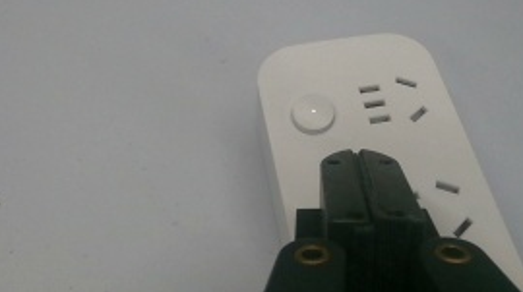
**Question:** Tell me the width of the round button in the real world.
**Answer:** about 0.014 metres

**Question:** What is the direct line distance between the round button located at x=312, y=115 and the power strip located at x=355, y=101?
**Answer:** about 0.017 metres

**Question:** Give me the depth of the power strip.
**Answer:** about 0.146 metres

